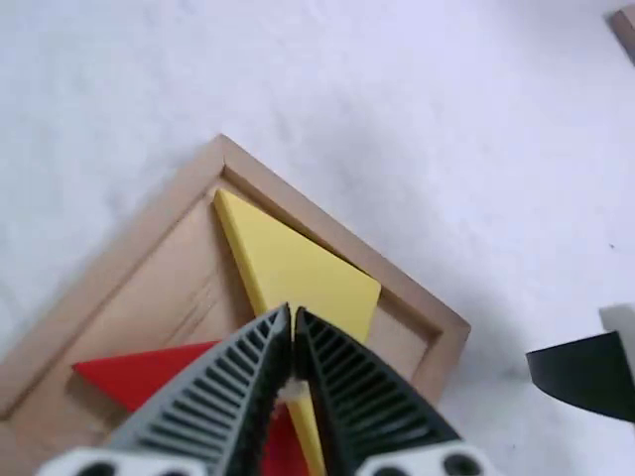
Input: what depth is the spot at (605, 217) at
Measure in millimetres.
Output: 233 millimetres
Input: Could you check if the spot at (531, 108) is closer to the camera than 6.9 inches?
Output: No
